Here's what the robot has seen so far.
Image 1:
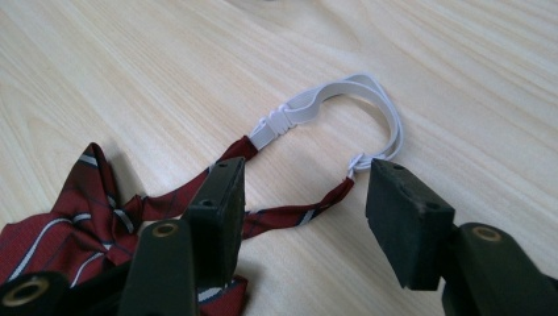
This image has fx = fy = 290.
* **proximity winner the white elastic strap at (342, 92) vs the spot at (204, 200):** The spot at (204, 200)
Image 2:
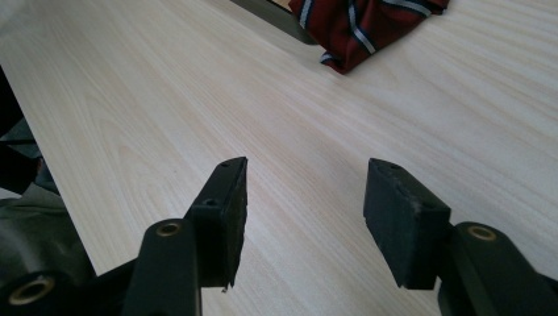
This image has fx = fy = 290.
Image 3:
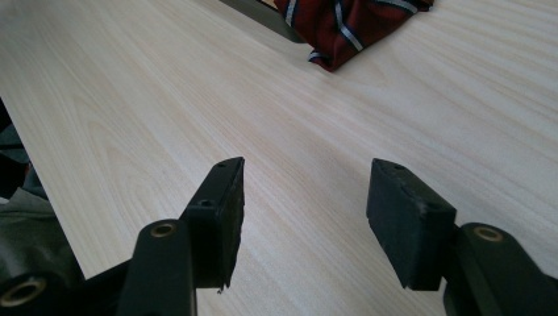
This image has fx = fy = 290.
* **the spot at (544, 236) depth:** 5.1 in
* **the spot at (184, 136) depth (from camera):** 8.5 in
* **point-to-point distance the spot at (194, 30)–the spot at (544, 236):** 10.7 in
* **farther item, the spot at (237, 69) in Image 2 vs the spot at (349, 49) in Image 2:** The spot at (237, 69) in Image 2
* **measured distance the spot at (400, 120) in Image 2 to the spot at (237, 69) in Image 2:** 5.0 in
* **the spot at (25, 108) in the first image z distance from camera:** 7.8 in
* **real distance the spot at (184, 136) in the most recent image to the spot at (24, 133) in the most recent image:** 7.8 in
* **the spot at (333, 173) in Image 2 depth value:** 6.9 in
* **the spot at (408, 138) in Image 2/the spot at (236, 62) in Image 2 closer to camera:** The spot at (408, 138) in Image 2
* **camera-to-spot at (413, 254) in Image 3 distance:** 2.9 in
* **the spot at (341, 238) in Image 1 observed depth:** 5.5 in
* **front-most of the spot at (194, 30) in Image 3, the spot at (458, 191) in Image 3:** The spot at (458, 191) in Image 3
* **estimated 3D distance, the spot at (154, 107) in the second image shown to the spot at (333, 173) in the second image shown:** 6.5 in
